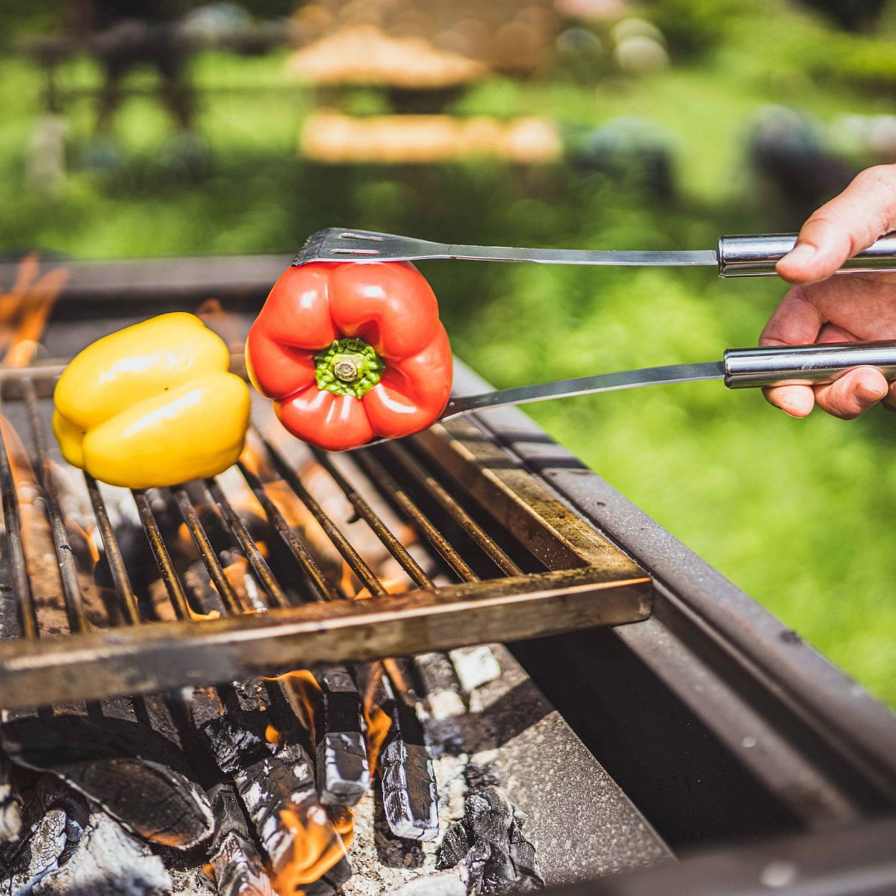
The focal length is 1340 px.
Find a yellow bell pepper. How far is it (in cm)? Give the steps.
Location: (151, 405)
Opposite edges: (53, 422), (246, 387)
Apparent size = √((246 − 53)² + (422 − 387)²) = 196 px
True size ≈ 8.7 cm
Distance = focal length × true size / apparent size = 1340 × 8.7 / 196 = 59.5 cm
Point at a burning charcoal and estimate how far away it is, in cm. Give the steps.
Location: (403, 767)
Opposite edges: (380, 667), (421, 838)
Apparent size = √((421 − 380)² + (838 − 667)²) = 176 px
True size ≈ 6.9 cm
Distance = focal length × true size / apparent size = 1340 × 6.9 / 176 = 52.5 cm
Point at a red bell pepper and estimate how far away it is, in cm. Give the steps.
Location: (351, 353)
Opposite edges: (249, 335), (449, 369)
Apparent size = √((449 − 249)² + (369 − 335)²) = 203 px
True size ≈ 8.6 cm
Distance = focal length × true size / apparent size = 1340 × 8.6 / 203 = 56.8 cm
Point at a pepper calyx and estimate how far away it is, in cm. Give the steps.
Location: (348, 367)
Opposite edges: (314, 369), (385, 366)
Apparent size = √((385 − 314)² + (369 − 366)²) = 71 px
True size ≈ 3.0 cm
Distance = focal length × true size / apparent size = 1340 × 3.0 / 71 = 56.6 cm
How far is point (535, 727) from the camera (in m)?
0.555
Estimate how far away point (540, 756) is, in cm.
54.2
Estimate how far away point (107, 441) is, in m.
0.587
